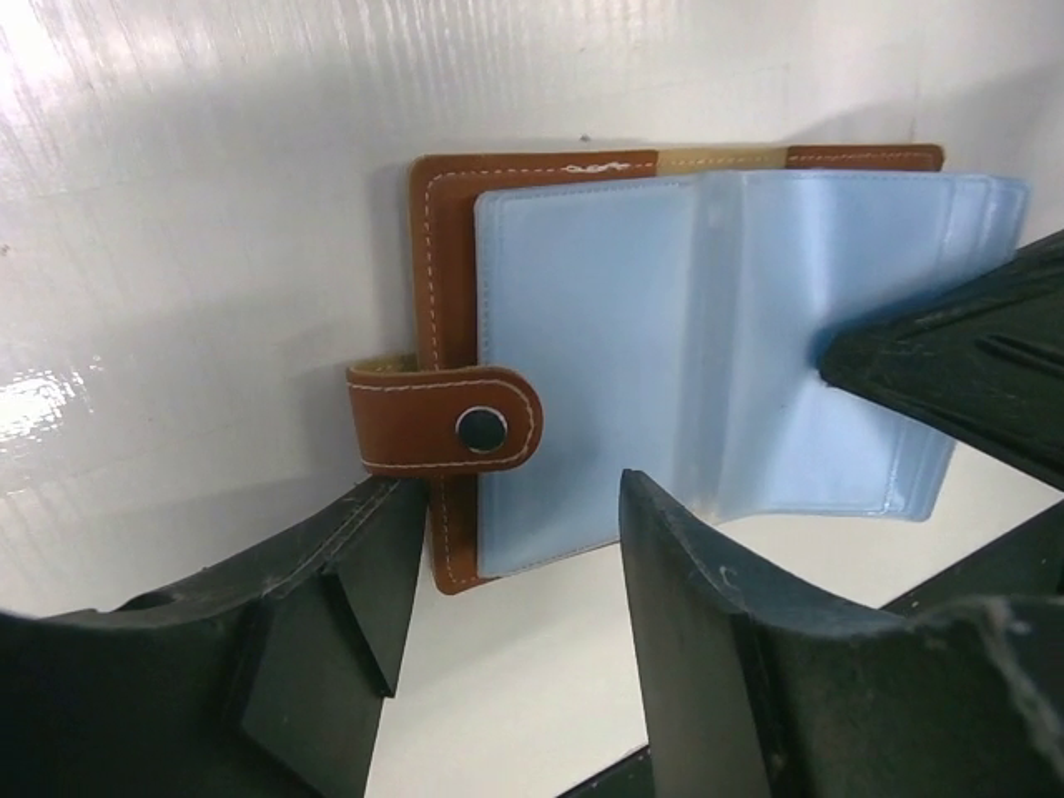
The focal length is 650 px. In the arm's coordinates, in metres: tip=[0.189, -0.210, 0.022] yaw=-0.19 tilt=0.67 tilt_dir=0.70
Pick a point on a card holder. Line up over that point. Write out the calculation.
Card holder: pixel (667, 308)
Where the gripper would land: (516, 473)
Error right in the image ~ 0.040 m
Error up in the image ~ 0.034 m
Image right, in the arm's axes = (cos(yaw), sin(yaw)) = (cos(-0.19), sin(-0.19)) = (0.982, -0.189)
Image up, in the arm's axes = (-sin(yaw), cos(yaw)) = (0.189, 0.982)
Move = error right * image right + error up * image up = 0.040 * (0.982, -0.189) + 0.034 * (0.189, 0.982) = (0.046, 0.026) m
Target = tip + move = (0.189, -0.210) + (0.046, 0.026) = (0.235, -0.184) m
Distance to move = sqrt(0.046**2 + 0.026**2) = 0.053 m
Lined up before the move (within 0.02 m)? 0.053 >= 0.02, so no
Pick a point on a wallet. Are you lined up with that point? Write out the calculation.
Wallet: pixel (411, 399)
Where the gripper would land: (516, 473)
Error right in the image ~ -0.025 m
Error up in the image ~ 0.025 m
Image right, in the arm's axes = (cos(yaw), sin(yaw)) = (cos(-0.19), sin(-0.19)) = (0.982, -0.189)
Image up, in the arm's axes = (-sin(yaw), cos(yaw)) = (0.189, 0.982)
Move = error right * image right + error up * image up = -0.025 * (0.982, -0.189) + 0.025 * (0.189, 0.982) = (-0.020, 0.029) m
Target = tip + move = (0.189, -0.210) + (-0.020, 0.029) = (0.169, -0.181) m
Distance to move = sqrt((-0.020)**2 + 0.029**2) = 0.035 m
Lined up (within 0.02 m)? 0.035 >= 0.02, so no
